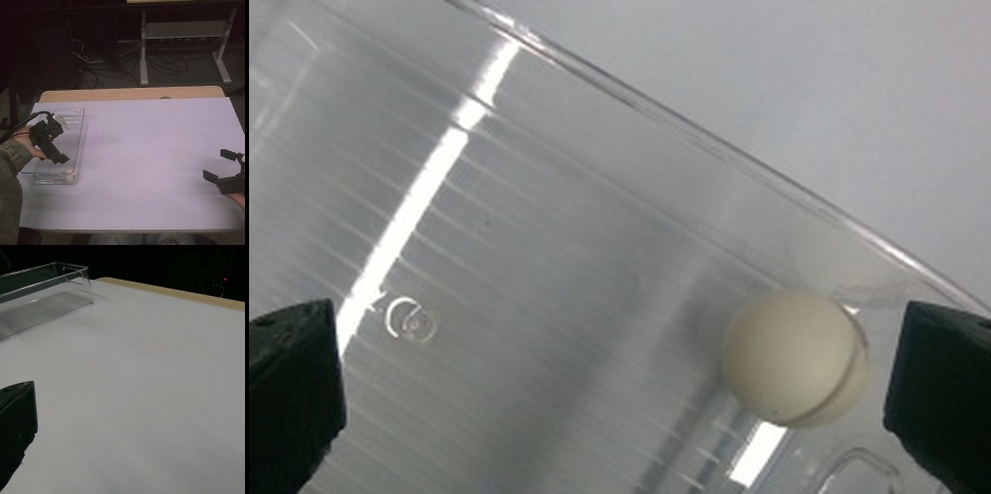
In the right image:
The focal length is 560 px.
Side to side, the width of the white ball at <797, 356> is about 3.7cm.
